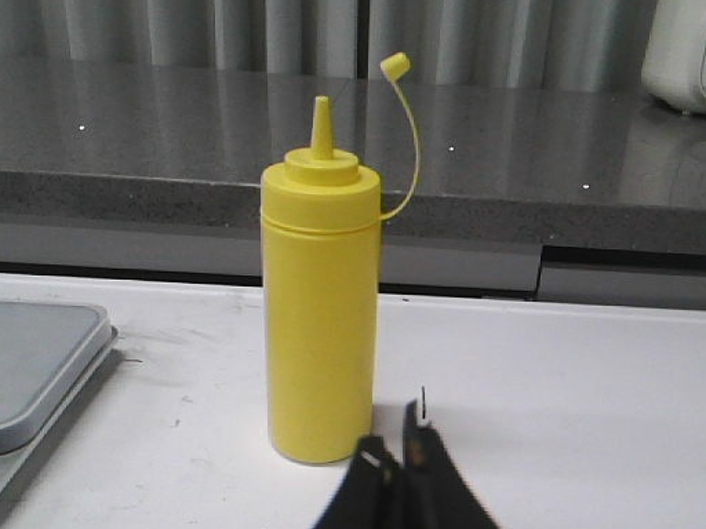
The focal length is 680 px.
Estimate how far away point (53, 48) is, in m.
1.129
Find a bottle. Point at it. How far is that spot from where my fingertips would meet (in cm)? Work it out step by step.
Where the fingertips would meet: at (404, 485), depth ≈ 11.7 cm
Bottle: at (323, 218), depth ≈ 32.5 cm
Ahead = object depth − fingertip depth = 32.5 − 11.7 = 20.8 cm
Right of the fingertips ≈ -3.4 cm
Down from the fingertips ≈ -7.1 cm
Straight-line distance = √(ahead² + right² + down²) = √(20.8² + (-3.4)² + (-7.1)²) = 22.2 cm
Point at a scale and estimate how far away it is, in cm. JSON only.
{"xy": [22, 356], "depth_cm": 41.5}
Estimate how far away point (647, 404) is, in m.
0.465
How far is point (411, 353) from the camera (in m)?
0.512
